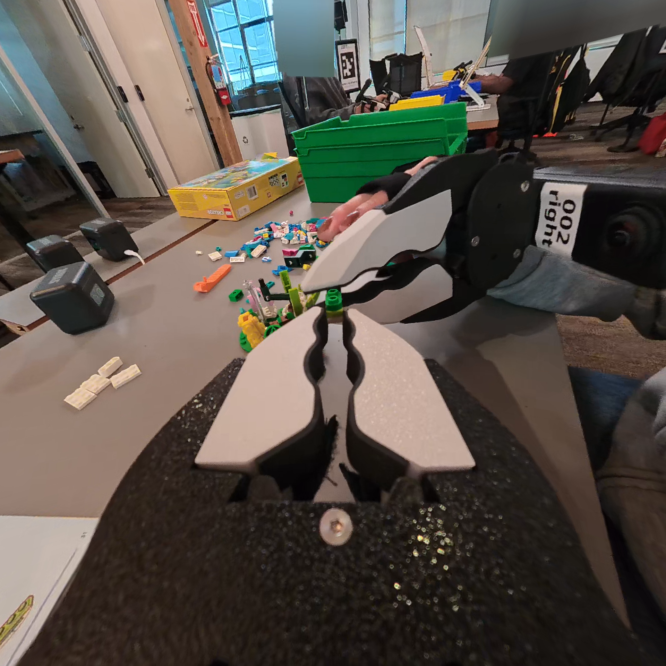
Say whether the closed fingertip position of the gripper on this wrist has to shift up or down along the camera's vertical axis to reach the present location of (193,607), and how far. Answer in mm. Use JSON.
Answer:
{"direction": "down", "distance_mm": 49}

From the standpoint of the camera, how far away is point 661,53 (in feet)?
8.181

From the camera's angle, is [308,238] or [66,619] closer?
[66,619]

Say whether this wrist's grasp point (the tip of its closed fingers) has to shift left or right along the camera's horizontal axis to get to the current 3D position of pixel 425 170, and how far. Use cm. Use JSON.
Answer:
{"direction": "right", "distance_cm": 4.6}

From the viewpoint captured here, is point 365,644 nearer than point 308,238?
Yes

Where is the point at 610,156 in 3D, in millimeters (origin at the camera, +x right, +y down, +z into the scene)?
(2778, -1768, 2795)

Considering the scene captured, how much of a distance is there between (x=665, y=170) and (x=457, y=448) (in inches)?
6.16

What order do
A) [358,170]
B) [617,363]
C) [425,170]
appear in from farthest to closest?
[617,363]
[358,170]
[425,170]

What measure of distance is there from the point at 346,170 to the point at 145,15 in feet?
16.893

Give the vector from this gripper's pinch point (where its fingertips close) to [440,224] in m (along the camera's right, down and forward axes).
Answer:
(0.059, -0.051, 0.010)

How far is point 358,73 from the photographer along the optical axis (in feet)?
7.742

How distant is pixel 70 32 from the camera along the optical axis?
2.969m

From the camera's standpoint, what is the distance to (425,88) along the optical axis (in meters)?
3.250

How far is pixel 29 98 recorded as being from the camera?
2606 mm

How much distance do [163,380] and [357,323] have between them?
0.229 meters

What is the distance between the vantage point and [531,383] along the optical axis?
0.210 meters

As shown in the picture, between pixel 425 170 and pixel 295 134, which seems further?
pixel 295 134

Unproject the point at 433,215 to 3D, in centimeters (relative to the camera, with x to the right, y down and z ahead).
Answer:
(5.4, -6.3, 15.0)

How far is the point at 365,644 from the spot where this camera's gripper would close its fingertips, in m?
0.118

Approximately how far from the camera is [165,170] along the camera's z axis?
3.870 meters

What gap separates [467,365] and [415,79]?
422.7 centimetres

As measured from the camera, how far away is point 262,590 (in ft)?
0.139

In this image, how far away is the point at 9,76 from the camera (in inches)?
99.48

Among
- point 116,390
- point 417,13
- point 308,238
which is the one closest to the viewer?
point 116,390

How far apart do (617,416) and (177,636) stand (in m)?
0.420

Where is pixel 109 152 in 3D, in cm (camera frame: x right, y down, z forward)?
(-302.2, -244.9, 378.3)

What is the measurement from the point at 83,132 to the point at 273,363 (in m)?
5.568
